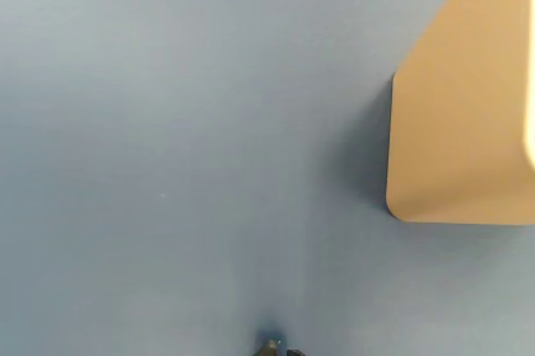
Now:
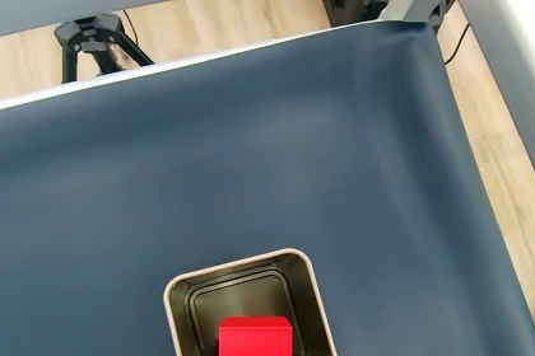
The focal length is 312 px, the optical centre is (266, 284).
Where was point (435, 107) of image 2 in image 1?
out of view
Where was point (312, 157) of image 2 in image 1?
out of view
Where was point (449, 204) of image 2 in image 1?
out of view
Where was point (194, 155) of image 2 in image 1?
out of view
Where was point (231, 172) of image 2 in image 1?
out of view
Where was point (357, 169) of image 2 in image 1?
out of view
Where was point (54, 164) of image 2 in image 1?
out of view
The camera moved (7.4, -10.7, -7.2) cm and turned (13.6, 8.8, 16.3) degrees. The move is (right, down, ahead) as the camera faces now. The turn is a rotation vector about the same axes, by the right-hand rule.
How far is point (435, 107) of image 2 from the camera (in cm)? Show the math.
In image 1: out of view, so can't triangulate
Depth ~ 27.4 cm
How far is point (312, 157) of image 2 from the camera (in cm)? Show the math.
In image 1: out of view, so can't triangulate
Depth ~ 28.4 cm
